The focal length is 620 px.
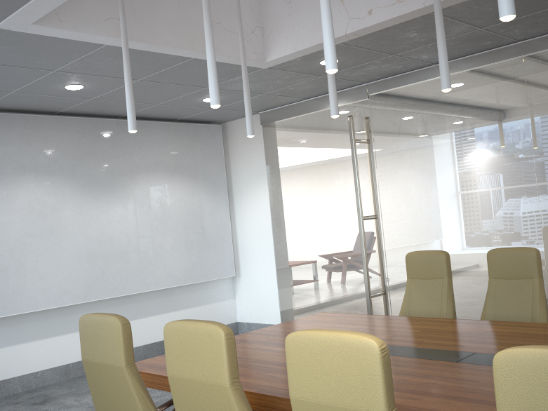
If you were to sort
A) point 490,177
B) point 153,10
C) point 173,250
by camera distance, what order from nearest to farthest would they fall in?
point 153,10
point 490,177
point 173,250

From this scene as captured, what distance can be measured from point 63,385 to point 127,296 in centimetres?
155

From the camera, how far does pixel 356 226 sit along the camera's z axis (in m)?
8.54

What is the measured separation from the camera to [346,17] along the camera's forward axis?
5.84 meters

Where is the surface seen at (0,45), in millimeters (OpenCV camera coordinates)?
(-2297, -1347, 5110)

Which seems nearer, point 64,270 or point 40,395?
point 40,395

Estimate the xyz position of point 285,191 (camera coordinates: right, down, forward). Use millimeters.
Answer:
(166, -217, 9387)

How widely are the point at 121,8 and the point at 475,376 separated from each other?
3.71 meters

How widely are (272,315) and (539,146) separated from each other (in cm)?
471

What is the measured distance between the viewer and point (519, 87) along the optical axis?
697cm

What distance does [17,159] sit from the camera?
24.8 ft

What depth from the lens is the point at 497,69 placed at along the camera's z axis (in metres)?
7.12

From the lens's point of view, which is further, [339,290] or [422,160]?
[339,290]

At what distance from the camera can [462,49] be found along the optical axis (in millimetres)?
6983

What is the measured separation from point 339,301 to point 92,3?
536 cm

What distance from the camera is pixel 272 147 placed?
31.2 feet

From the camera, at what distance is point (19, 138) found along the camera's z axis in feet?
24.9

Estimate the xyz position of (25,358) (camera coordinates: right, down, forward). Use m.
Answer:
(-3.10, 1.91, 7.63)

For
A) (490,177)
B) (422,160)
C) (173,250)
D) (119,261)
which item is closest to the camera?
(490,177)

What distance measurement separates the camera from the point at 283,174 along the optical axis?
9402mm

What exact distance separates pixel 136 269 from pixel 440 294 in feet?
14.9

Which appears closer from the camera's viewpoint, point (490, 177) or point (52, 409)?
point (52, 409)

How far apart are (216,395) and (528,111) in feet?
18.1
